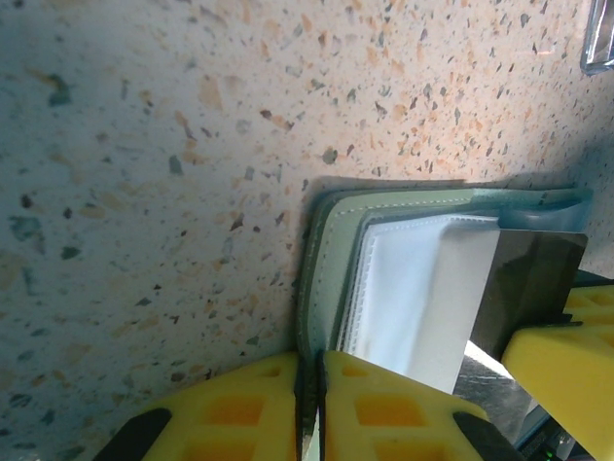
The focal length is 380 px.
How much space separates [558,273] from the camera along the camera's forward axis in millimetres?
120

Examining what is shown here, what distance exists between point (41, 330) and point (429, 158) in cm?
8.7

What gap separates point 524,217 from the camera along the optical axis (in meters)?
0.128

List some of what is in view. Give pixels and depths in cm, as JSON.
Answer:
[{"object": "white inner pocket", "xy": [422, 291], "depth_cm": 10.7}]

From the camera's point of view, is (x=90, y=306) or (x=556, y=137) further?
(x=556, y=137)

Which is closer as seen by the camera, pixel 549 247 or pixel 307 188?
pixel 307 188

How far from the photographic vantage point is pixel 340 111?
0.238 feet

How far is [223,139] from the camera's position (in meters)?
0.060

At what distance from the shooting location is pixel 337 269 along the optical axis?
0.275 ft

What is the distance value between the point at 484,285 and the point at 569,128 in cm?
7.5

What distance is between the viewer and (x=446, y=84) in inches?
3.51

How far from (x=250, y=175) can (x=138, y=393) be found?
4.4 centimetres

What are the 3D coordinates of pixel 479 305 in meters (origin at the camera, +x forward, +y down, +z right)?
(0.124, 0.025, 0.056)

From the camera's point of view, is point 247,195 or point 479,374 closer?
point 247,195

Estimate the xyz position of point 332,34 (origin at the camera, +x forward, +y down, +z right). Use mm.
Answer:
(66, -34, 4)

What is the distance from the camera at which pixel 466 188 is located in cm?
11.2

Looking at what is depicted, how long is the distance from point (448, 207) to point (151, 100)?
0.082m

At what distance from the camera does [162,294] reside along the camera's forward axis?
0.064 metres
